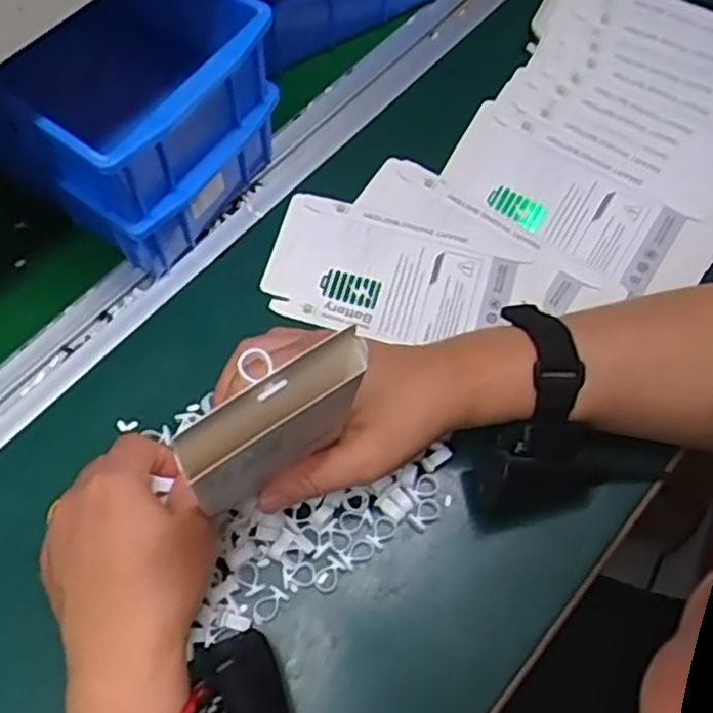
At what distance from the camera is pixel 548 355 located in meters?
0.39

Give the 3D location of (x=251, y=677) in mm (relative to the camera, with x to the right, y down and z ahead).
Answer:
(-48, 146, 341)

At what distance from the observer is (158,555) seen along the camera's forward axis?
1.087 feet

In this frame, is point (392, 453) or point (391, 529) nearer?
point (392, 453)

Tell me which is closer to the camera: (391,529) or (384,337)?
(391,529)

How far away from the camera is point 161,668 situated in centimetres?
30.8

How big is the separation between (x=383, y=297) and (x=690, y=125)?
9.23 inches

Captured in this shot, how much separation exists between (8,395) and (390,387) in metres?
0.24

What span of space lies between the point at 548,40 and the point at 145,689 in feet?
1.50

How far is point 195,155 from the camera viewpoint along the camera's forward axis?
1.413 ft

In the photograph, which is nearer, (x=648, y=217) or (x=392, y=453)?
(x=392, y=453)

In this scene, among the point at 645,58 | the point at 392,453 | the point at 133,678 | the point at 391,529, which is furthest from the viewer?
the point at 645,58

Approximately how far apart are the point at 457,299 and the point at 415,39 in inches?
8.89

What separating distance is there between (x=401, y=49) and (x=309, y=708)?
450 mm

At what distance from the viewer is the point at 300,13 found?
52.4 centimetres

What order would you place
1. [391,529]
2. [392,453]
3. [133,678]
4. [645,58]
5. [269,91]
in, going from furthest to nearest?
[645,58] > [269,91] > [391,529] > [392,453] > [133,678]

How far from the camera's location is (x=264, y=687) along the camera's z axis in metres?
0.35

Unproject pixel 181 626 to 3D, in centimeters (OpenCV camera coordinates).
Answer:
(-7.5, 11.6, 32.1)

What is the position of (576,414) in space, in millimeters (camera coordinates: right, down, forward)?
(117, 31, 396)

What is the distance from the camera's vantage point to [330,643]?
39.5 centimetres

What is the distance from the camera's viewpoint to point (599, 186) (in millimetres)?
481

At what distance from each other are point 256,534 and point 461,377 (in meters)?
0.14

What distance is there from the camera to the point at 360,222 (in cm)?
48.5
